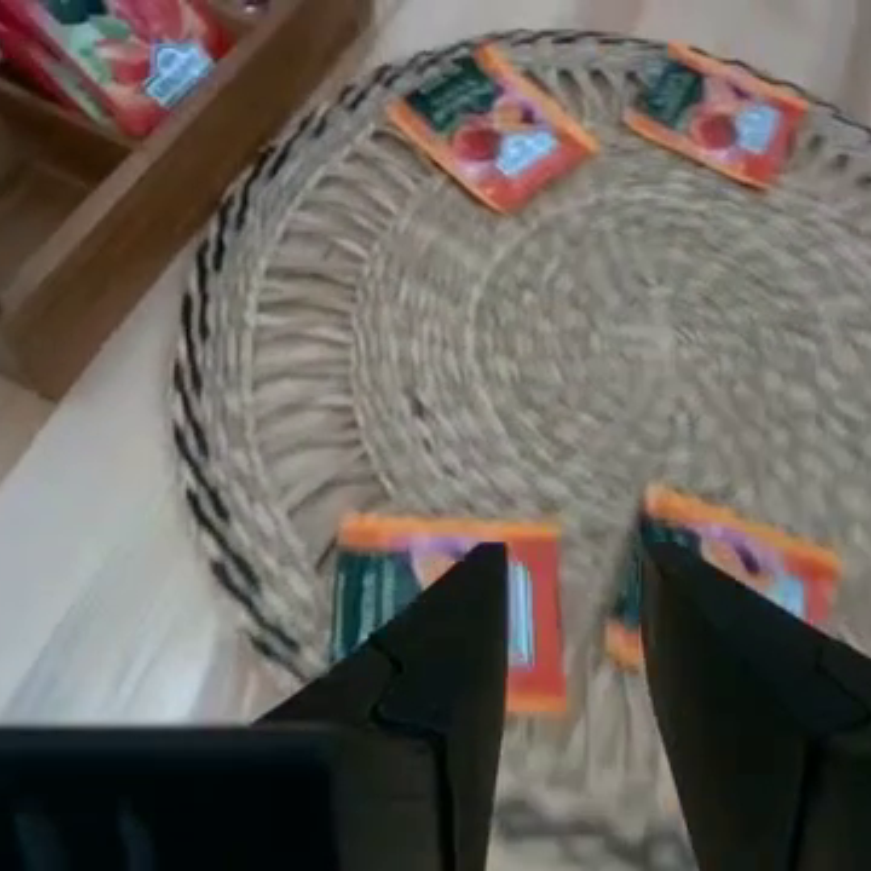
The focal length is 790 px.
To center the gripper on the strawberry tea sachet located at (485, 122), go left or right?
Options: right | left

left

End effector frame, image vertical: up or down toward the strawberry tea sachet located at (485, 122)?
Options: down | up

up

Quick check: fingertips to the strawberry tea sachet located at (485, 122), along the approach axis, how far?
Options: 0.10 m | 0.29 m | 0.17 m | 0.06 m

0.29 m

